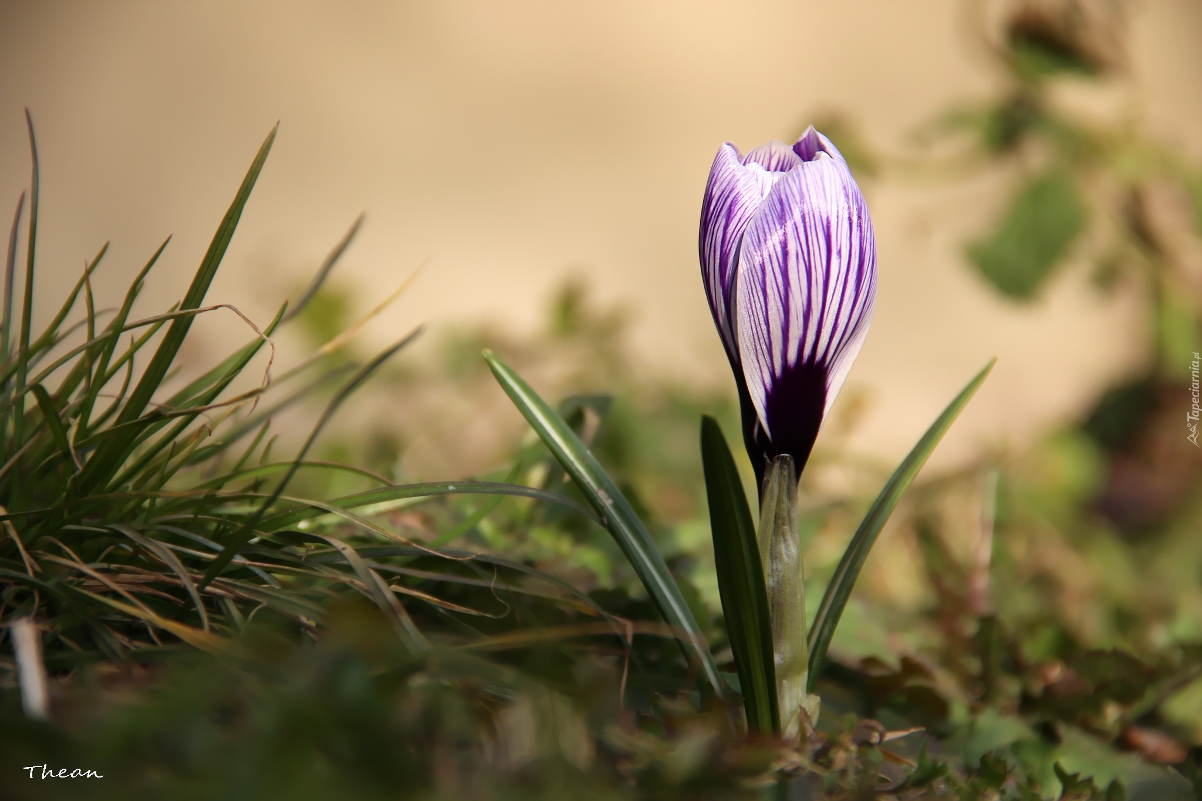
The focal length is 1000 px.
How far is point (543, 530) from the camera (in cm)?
18.3
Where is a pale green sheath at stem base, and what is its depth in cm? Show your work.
Pixel: (785, 595)
Endpoints: (775, 458), (794, 739)
Size in pixels = √((794 - 775)² + (739 - 458)²) = 282 px
Actual size ≈ 3.4 cm
Distance from the camera = focal length · actual size / size in pixels = 1000 · 3.4 / 282 = 12.1 cm
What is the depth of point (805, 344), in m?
0.119
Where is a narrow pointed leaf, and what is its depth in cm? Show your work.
Pixel: (173, 334)
Endpoints: (90, 489), (278, 125)
Size in pixels = √((278 - 90)² + (489 - 125)²) = 410 px
Actual size ≈ 5.3 cm
Distance from the camera = focal length · actual size / size in pixels = 1000 · 5.3 / 410 = 12.9 cm
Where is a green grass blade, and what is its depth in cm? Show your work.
Pixel: (27, 321)
Endpoints: (12, 508), (27, 108)
Size in pixels = √((27 - 12)² + (508 - 108)²) = 400 px
Actual size ≈ 5.4 cm
Distance from the camera = focal length · actual size / size in pixels = 1000 · 5.4 / 400 = 13.5 cm
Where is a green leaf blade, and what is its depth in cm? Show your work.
Pixel: (610, 511)
Endpoints: (489, 351), (722, 694)
Size in pixels = √((722 - 489)² + (694 - 351)²) = 415 px
Actual size ≈ 5.5 cm
Distance from the camera = focal length · actual size / size in pixels = 1000 · 5.5 / 415 = 13.3 cm
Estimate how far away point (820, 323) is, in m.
0.119
